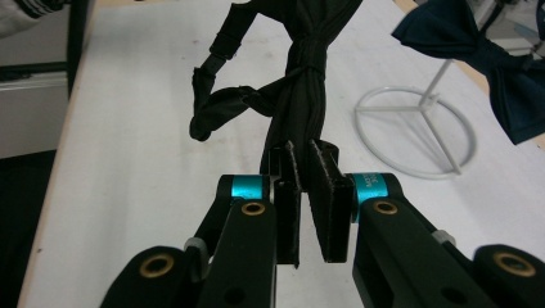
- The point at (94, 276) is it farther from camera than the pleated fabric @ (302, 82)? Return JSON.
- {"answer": true}
